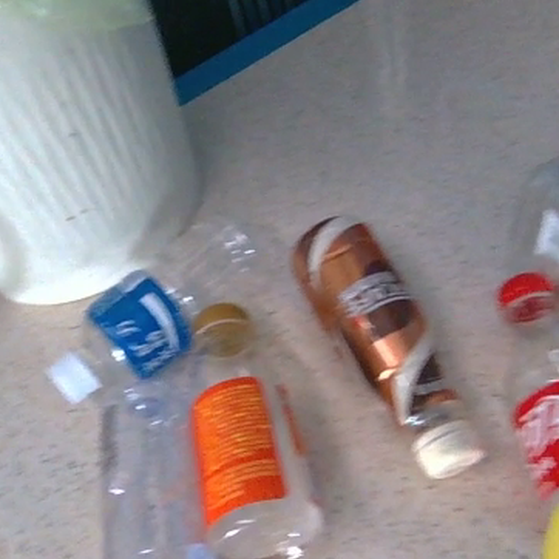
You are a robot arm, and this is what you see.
Suppose the camera were aimed squarely at the tan cap at (224, 329). Which way, right or left, should it pan to center the red cap at (527, 298)? Answer: Right.
Pick the item nearer the photo's right edge: the red cap at (527, 298) or the tan cap at (224, 329)? Answer: The red cap.
Pushed sideways the long way to the frame's border, which border does the white cap at (448, 451) hit, left or right? Answer: Left.
If this photo were rotated 180 degrees, which would then sit nearer the top edge, the red cap at (527, 298) or the white cap at (448, 451)? Answer: The white cap.
If the white cap at (448, 451) had to be moved to sit on the centre marker, should it go left or right? Answer: Left.
